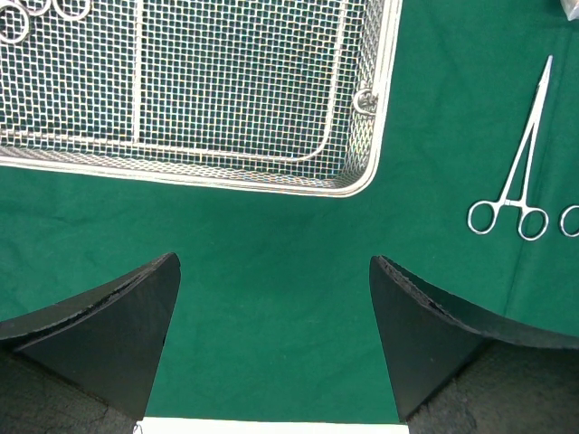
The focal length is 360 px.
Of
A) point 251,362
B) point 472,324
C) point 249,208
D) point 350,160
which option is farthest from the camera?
point 251,362

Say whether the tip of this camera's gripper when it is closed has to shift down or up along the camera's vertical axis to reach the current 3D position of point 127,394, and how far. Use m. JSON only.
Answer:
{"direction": "down", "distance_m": 0.032}

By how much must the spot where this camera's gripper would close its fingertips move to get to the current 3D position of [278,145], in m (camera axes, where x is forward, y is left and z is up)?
(0.146, 0.003, 0.080)

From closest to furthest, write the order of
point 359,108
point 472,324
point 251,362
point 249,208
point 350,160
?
point 472,324 < point 359,108 < point 350,160 < point 249,208 < point 251,362

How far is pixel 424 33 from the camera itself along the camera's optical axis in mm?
288

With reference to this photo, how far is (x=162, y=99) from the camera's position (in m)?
0.281

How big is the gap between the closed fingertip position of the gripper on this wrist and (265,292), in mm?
183

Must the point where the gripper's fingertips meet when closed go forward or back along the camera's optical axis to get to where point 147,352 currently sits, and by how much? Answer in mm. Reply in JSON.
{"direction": "back", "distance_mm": 34}

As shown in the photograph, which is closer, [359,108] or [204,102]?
[359,108]

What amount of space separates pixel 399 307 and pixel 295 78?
0.228 meters

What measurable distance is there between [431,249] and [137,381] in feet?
0.937

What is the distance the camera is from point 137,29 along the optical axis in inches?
10.56

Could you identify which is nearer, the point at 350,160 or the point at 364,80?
the point at 364,80

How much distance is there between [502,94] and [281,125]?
0.193 m

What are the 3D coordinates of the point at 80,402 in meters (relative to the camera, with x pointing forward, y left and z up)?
(0.079, 0.046, -0.041)

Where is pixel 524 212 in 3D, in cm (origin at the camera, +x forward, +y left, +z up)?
(32.5, -21.9, 0.8)

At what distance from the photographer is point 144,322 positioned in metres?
0.112

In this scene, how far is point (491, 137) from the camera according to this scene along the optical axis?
31.1 centimetres

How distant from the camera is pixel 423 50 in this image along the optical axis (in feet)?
0.953

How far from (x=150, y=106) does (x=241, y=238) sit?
0.130 m

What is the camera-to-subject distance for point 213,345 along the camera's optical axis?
0.332 meters

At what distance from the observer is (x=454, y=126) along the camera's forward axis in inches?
12.05

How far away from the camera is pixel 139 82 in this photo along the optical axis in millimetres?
277

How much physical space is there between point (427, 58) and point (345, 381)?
12.04 inches

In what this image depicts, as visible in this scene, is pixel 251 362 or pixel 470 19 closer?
pixel 470 19

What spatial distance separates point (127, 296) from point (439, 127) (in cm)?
28.9

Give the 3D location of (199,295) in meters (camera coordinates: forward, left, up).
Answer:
(0.321, 0.079, -0.067)
